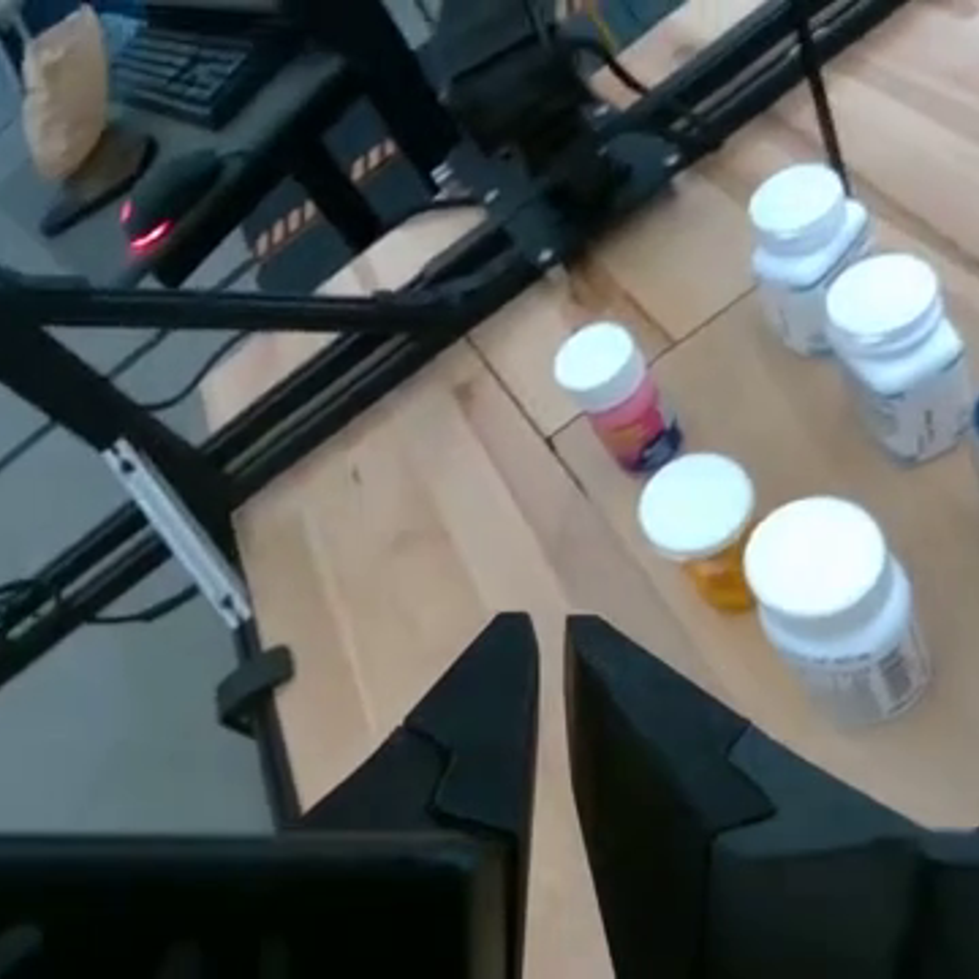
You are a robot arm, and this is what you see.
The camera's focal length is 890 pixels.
- Which of the white cap seen at (700, 493) or the white-capped medicine bottle seen at (814, 221) leaves more empty space between itself and the top of the image?
A: the white cap
B: the white-capped medicine bottle
- A: the white cap
- If the photo is trimmed a little at a time from the bottom, which of the white cap seen at (700, 493) or the white-capped medicine bottle seen at (814, 221) gets cut off first?
A: the white-capped medicine bottle
B: the white cap
- B: the white cap
